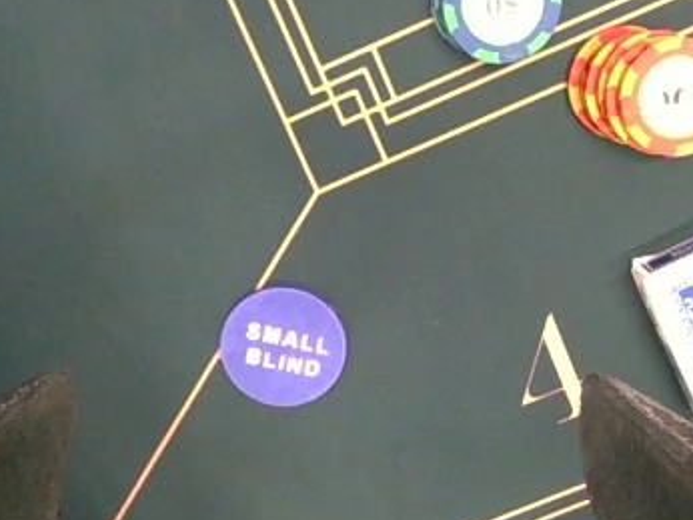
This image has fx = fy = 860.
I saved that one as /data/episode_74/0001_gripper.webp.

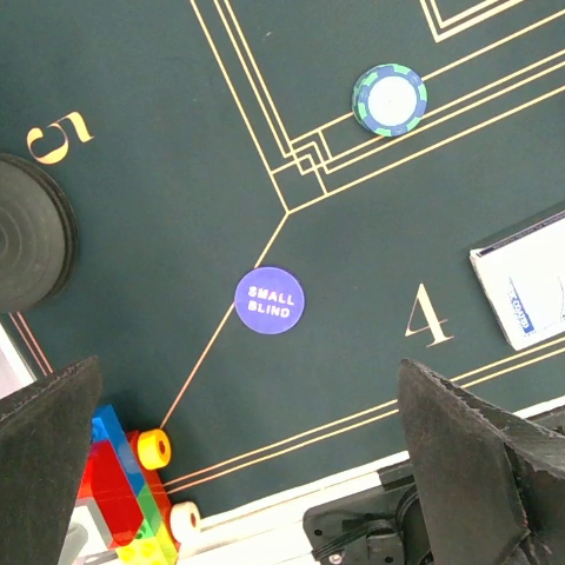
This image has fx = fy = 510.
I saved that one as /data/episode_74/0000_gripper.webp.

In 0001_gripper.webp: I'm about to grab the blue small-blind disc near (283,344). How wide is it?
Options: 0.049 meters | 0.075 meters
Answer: 0.049 meters
